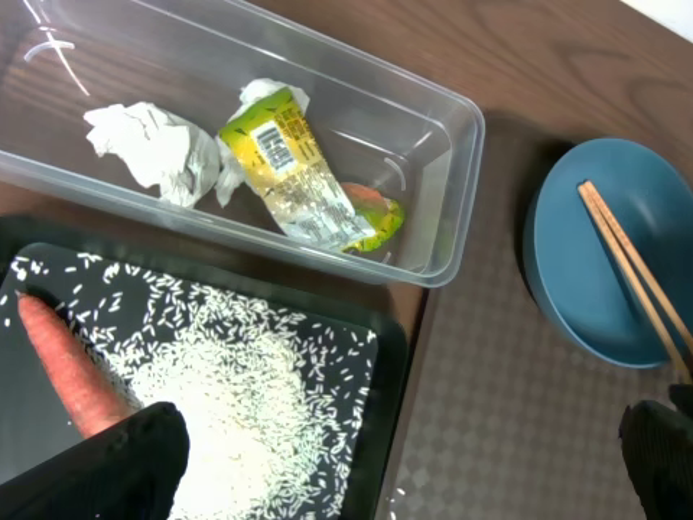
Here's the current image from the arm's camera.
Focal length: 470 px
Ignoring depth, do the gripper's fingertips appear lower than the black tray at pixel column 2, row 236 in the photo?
yes
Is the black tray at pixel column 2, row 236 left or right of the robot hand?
left
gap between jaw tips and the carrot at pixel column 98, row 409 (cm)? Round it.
27 centimeters
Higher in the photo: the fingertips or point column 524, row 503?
the fingertips
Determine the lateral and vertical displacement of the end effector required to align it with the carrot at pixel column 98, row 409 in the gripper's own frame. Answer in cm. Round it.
left by 18 centimeters, then down by 13 centimeters
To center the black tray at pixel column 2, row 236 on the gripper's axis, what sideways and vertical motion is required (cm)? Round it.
left by 25 centimeters, then down by 4 centimeters
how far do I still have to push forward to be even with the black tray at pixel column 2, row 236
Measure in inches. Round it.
8 inches
